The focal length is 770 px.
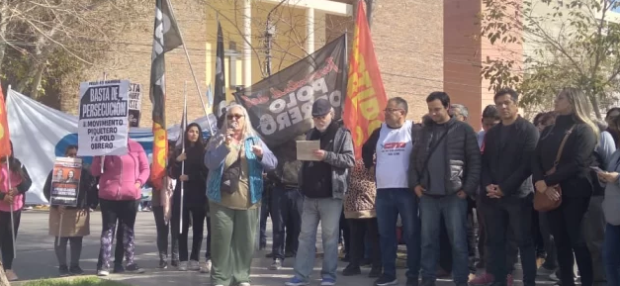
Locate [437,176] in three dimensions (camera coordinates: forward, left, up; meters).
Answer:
(7.56, -1.25, -0.33)

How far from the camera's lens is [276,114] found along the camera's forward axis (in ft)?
30.9

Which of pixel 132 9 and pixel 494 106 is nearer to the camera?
pixel 494 106

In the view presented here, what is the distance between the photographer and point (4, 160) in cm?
964

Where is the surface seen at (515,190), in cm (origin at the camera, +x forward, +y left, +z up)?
(728, -194, -45)

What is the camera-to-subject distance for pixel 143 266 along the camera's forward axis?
10241mm

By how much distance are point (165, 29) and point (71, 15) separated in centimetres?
340

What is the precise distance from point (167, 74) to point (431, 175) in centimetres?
2251

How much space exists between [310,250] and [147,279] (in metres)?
2.03

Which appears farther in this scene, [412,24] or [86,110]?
[412,24]

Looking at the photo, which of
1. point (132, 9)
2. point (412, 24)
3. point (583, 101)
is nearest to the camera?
point (583, 101)

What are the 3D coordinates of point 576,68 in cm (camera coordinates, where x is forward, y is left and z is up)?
(1264, -436, 121)

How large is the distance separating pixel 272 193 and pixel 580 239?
14.2 feet

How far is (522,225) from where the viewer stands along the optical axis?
732 cm

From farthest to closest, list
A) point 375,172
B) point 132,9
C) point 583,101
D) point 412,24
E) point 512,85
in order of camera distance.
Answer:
point 412,24
point 132,9
point 512,85
point 375,172
point 583,101

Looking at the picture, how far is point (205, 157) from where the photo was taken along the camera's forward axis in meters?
8.27

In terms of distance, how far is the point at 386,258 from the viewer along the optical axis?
8198 millimetres

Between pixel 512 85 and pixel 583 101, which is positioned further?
pixel 512 85

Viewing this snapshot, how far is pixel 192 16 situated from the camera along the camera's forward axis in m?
25.2

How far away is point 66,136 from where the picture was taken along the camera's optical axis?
663 inches

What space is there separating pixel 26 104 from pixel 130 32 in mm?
6839

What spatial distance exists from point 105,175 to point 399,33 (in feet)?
99.4

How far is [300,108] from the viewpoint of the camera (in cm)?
934
